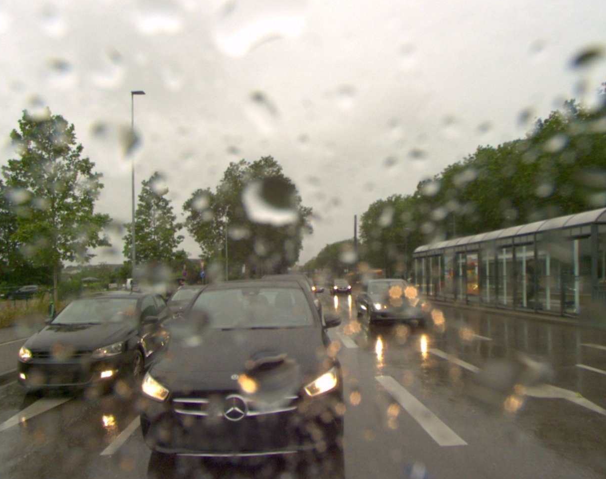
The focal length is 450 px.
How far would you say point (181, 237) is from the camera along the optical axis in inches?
1242

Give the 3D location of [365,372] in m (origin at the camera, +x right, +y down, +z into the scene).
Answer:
(1.05, 2.31, 7.69)

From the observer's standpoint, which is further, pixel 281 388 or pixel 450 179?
pixel 450 179

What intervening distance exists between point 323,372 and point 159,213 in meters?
29.3

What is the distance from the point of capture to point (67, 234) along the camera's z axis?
17.7 m

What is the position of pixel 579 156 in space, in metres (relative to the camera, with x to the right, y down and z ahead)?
(21.08, -6.17, 36.59)

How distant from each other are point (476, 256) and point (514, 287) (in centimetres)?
336

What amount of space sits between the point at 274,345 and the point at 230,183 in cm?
5908

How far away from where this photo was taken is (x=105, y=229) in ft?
66.4

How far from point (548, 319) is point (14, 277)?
61.8m

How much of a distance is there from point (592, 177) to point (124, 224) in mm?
34695

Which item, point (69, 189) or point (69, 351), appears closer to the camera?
point (69, 351)

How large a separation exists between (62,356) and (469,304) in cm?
1824

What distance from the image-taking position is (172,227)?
3204cm

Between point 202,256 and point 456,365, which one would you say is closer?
point 456,365

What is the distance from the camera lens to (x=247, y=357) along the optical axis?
392 cm

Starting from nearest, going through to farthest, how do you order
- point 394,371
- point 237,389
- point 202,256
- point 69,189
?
point 237,389 < point 394,371 < point 69,189 < point 202,256

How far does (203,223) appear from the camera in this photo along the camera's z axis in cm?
6032

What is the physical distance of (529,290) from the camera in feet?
55.9

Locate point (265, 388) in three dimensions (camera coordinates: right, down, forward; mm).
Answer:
(-298, 1151, 3381)

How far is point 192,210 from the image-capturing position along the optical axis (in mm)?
65599

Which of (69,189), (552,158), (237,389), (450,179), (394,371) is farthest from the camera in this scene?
(450,179)

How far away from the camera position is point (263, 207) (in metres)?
57.1
